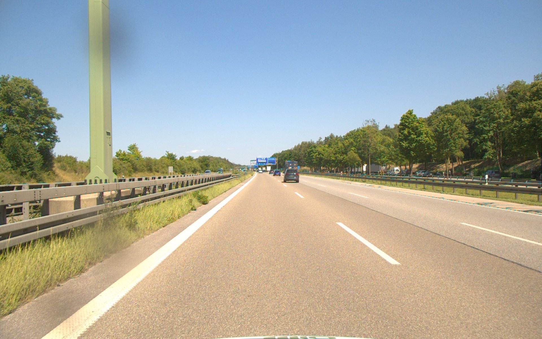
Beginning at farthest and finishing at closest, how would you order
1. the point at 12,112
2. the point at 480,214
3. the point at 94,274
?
the point at 12,112, the point at 480,214, the point at 94,274

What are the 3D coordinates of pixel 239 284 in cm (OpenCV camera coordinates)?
(-48, 148, 602)

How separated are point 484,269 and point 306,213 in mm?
8779

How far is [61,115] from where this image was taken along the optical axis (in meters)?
57.2

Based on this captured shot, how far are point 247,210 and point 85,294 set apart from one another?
1110cm

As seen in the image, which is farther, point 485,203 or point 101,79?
point 485,203

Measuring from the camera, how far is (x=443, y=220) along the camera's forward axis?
13.5m

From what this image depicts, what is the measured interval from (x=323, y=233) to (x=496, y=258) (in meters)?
3.94

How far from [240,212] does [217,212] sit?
0.81 m

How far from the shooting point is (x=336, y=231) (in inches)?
434

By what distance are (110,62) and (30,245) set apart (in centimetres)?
803

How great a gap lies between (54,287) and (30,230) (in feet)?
5.11

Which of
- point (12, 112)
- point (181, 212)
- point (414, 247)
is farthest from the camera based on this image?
point (12, 112)

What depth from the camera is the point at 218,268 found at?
6906 mm

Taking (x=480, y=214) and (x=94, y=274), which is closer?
(x=94, y=274)

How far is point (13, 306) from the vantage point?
15.6 feet

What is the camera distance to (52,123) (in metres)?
54.9

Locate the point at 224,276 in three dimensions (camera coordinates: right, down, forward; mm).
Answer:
(-703, 1448, 6328)

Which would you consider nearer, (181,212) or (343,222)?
(343,222)

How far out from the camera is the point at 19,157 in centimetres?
5011

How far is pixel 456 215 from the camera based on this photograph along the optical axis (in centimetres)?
1496

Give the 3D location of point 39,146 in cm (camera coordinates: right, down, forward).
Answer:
(-2893, -238, 5581)

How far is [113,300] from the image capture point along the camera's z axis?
5.22 meters
